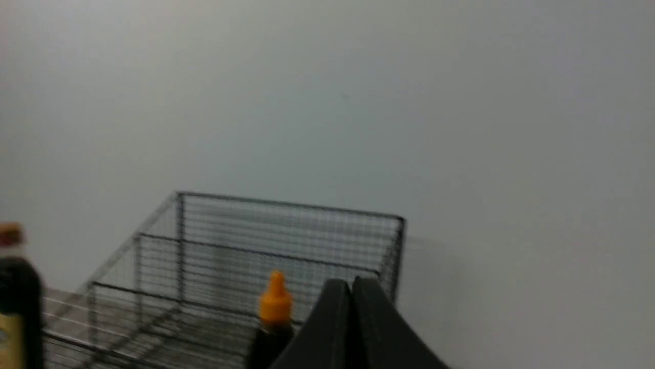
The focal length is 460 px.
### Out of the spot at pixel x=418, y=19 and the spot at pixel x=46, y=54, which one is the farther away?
The spot at pixel x=46, y=54

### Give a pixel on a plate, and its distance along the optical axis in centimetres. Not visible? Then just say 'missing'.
missing

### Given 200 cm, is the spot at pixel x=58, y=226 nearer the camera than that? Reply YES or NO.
YES

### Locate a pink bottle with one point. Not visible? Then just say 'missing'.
missing

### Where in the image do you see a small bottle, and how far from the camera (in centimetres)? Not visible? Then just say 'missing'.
x=275, y=308, 46 cm

